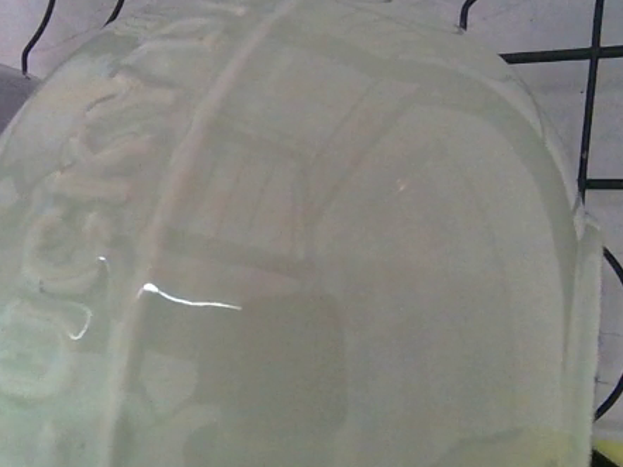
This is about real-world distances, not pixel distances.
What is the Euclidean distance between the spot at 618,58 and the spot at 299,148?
15.8 centimetres
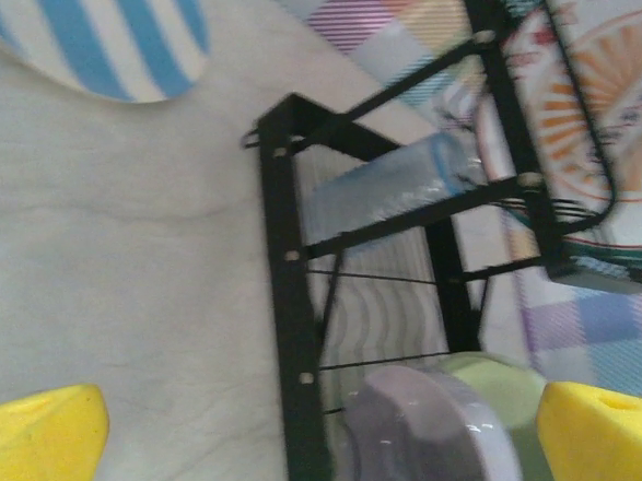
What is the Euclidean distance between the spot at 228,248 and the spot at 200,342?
8.6 centimetres
